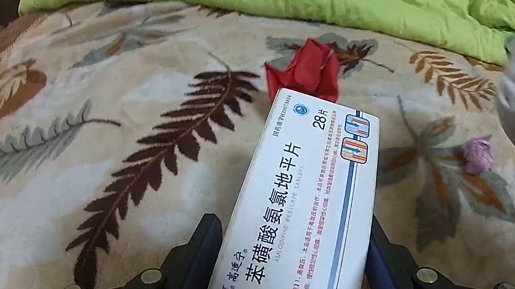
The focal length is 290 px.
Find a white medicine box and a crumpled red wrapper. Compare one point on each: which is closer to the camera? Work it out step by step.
White medicine box: at (304, 207), depth ≈ 10.1 cm
Crumpled red wrapper: at (304, 69), depth ≈ 23.3 cm
Compare the depths: 10.1 < 23.3
Closer: white medicine box
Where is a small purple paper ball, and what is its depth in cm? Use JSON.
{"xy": [478, 154], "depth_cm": 20.9}
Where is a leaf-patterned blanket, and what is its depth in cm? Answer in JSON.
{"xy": [56, 161], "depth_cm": 16.0}
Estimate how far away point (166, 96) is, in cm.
22.2
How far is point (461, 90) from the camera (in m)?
0.312
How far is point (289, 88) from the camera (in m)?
0.227
